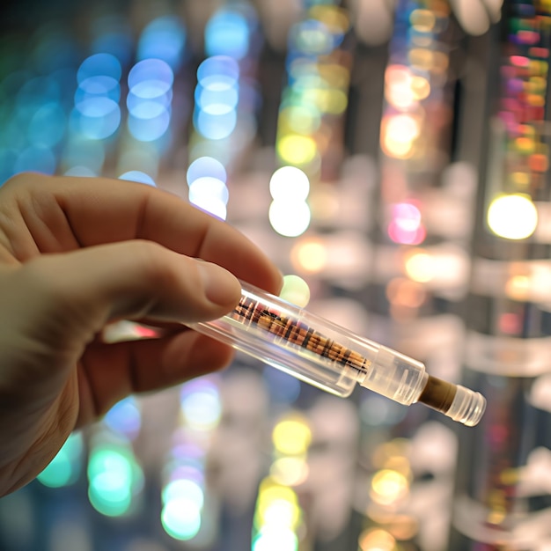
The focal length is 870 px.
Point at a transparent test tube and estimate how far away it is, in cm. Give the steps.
Pixel: (334, 356)
Edge pixels: (192, 324), (482, 411)
Apparent size = sqrt((482 - 192)^2 + (411 - 324)^2) = 303 px
True size: about 8.5 cm
Depth = focal length * true size / apparent size = 870 * 8.5 / 303 = 24.4 cm
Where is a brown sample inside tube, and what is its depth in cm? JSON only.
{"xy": [437, 394], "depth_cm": 23.6}
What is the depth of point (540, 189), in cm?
26.5
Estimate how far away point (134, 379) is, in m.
0.30
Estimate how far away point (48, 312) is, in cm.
20.8
